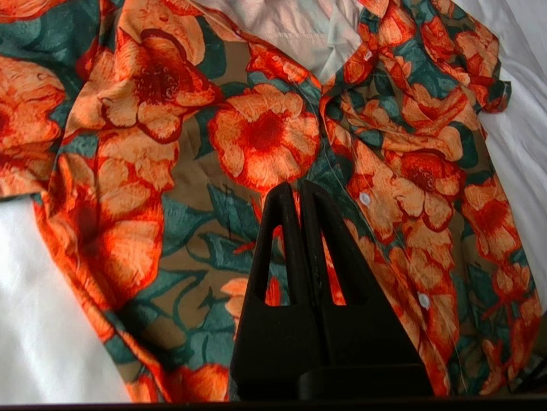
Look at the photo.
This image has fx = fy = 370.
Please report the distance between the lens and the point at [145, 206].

10.7 in.

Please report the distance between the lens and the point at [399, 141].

14.8 in.

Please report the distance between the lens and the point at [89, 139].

10.1 in.

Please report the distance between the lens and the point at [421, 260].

14.1 in.

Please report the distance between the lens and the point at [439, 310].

13.6 in.

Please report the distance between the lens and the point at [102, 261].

9.7 in.

